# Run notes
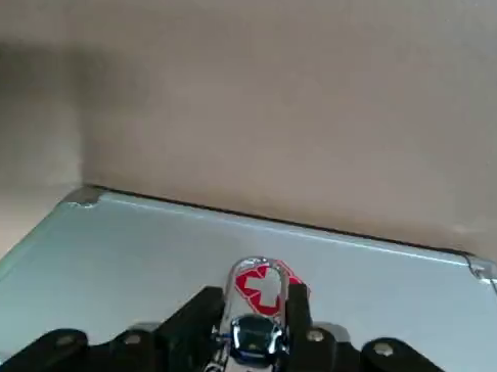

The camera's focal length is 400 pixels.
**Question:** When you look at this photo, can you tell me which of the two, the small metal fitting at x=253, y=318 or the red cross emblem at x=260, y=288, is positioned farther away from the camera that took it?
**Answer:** red cross emblem

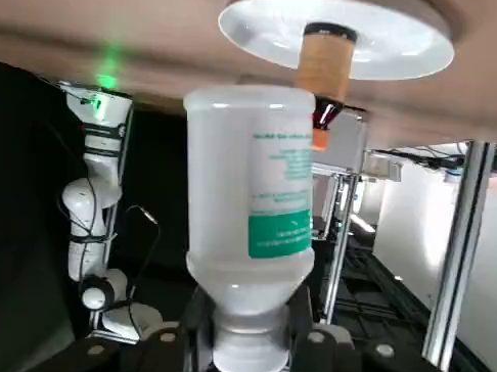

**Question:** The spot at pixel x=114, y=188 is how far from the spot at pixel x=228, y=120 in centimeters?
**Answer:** 132.6

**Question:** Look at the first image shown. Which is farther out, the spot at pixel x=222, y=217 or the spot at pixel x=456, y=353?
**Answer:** spot at pixel x=222, y=217

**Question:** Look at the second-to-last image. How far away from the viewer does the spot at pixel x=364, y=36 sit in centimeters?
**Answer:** 16.7

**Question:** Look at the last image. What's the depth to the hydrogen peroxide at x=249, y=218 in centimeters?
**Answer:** 12.4

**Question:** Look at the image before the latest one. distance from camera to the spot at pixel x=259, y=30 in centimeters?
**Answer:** 17.5

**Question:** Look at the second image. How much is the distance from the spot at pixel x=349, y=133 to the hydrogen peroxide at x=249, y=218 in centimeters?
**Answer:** 61.3

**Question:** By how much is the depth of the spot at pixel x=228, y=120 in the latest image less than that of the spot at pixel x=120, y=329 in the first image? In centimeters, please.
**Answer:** 3.7

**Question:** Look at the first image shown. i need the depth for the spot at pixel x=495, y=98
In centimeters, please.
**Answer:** 16.9

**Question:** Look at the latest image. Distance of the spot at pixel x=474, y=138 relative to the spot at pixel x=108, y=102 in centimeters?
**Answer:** 103.9

